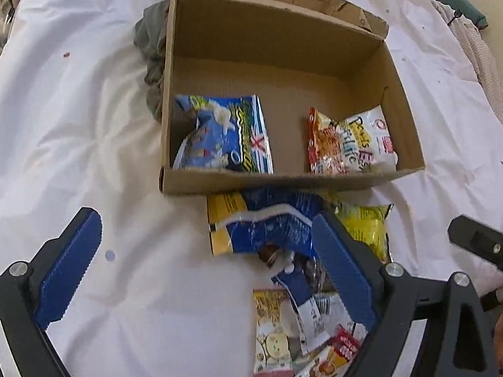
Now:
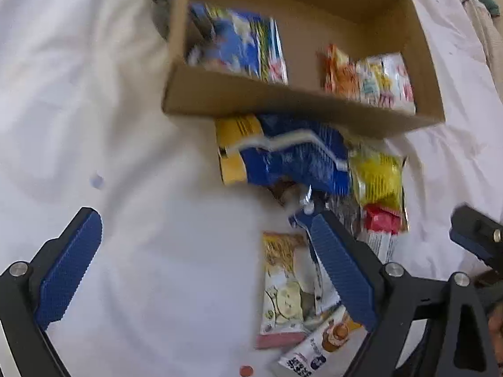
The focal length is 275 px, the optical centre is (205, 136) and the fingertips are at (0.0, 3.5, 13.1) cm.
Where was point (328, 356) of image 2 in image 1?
out of view
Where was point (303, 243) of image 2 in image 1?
[287, 296]
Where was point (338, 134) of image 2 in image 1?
[318, 197]
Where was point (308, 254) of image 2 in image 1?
[291, 306]
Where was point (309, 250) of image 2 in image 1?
[291, 303]
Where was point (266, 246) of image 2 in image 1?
[256, 301]
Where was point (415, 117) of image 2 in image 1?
[395, 172]
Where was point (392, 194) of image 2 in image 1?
[373, 245]
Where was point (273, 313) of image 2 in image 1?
[263, 356]
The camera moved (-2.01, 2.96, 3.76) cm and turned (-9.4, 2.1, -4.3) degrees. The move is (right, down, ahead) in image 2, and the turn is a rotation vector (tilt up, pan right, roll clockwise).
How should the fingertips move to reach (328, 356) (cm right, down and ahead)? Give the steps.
In image 1: out of view, so can't triangulate
Depth by eye ≈ 14.9 cm
Right of the camera ≈ 9.8 cm
Down from the camera ≈ 17.6 cm
From the fingertips = (right, down, depth) - fingertips = (9.8, 17.6, 14.9) - (0.0, 3.5, 13.1) = (9.8, 14.1, 1.8) cm
If I closed now, would that point be between the fingertips? no
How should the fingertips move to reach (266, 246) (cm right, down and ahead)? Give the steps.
In image 1: (256, 301)
Lens distortion: noticeable, but triangulation still works here
With the camera's turn undone = (256, 301) rotated by (9.4, -2.1, 4.3) degrees = (232, 247)
Parallax in x = 232 - 266 = -34 px
Pixels from centre = 232 - 205 = 27 px
Depth = (focal length · move right - pixels from centre · move ahead) / parallax = (275 · (-2.01) - 27 · 3.76) / (-34) = (-552.75 - 101.52) / (-34) = -654.27 / (-34) = 19.2 cm
Right of the camera ≈ 4.7 cm
Down from the camera ≈ 8.3 cm
From the fingertips = (right, down, depth) - fingertips = (4.7, 8.3, 19.2) - (0.0, 3.5, 13.1) = (4.7, 4.8, 6.1) cm
If I closed now, would that point be between the fingertips? no
